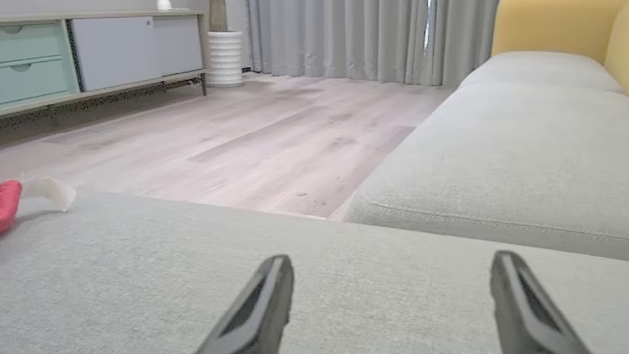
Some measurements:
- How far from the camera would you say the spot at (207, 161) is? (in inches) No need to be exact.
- 77in
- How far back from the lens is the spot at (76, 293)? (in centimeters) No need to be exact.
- 36cm
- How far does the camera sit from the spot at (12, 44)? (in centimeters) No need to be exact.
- 214cm
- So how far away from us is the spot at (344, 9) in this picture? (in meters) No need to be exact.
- 3.84m
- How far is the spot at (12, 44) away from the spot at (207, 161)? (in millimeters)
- 923mm
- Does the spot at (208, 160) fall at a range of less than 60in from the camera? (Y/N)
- N
